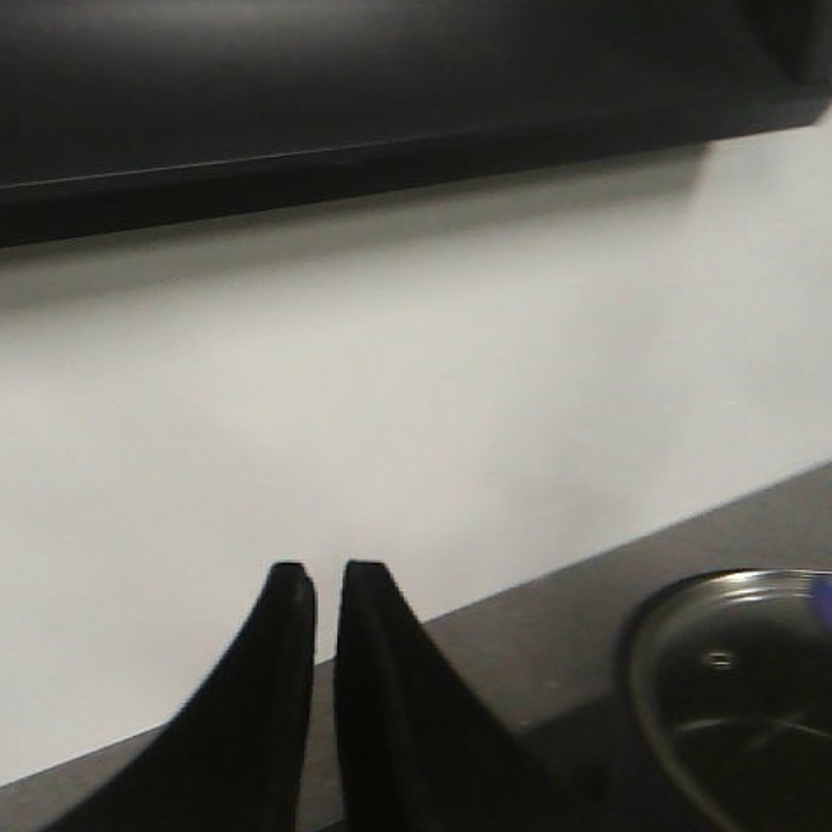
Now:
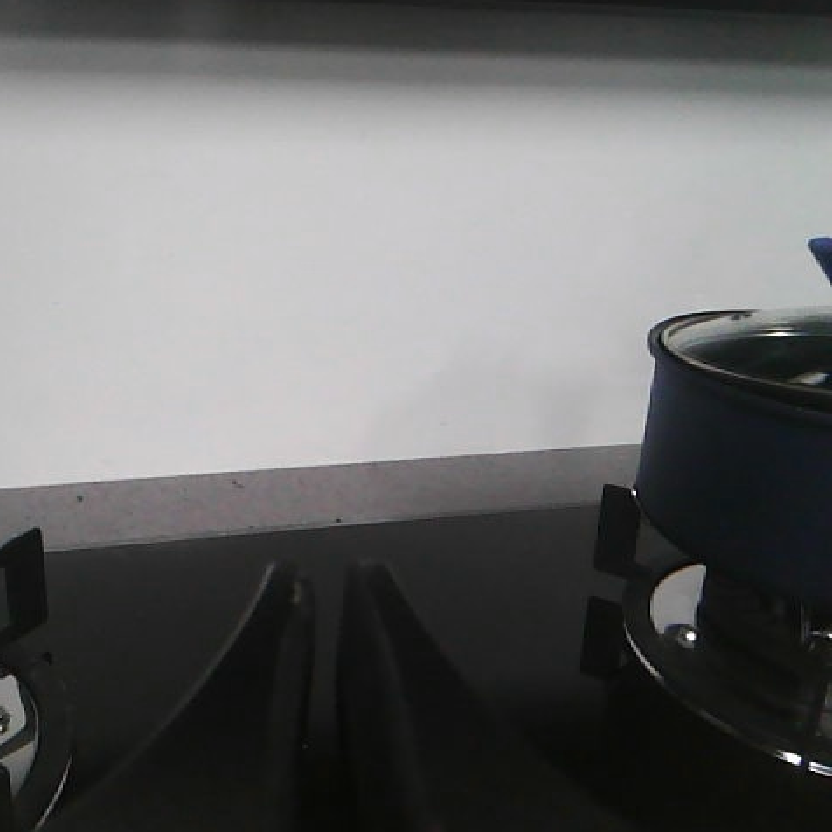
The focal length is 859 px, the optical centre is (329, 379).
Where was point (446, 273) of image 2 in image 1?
[299, 474]
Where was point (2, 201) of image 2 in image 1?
out of view
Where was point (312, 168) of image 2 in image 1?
[112, 404]
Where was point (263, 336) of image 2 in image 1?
[75, 611]
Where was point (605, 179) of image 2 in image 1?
[468, 330]
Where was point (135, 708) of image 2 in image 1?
out of view
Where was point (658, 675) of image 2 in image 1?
out of view
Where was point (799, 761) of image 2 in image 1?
out of view
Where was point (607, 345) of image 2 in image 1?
[481, 497]
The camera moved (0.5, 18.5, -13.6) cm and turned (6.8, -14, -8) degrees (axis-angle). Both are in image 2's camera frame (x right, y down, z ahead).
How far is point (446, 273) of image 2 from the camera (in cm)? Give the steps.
Match in image 1: (299, 474)
Lens distortion: small
With the camera's turn undone = (299, 474) rotated by (-6.8, 14, 8) degrees = (492, 592)
Parallax in y = 592 - 273 = 319 px
Pixels from centre = 592 - 379 = 213 px
Depth = (focal length * move down - pixels from centre * move ahead) / parallax = (859 * 18.5 - 213 * (-13.6)) / 319 = (15891.5 - (-2896.8)) / 319 = 18788.3 / 319 = 58.9 cm
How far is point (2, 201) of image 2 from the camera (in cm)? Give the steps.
Match in image 1: out of view, so can't triangulate
Depth: about 50.6 cm
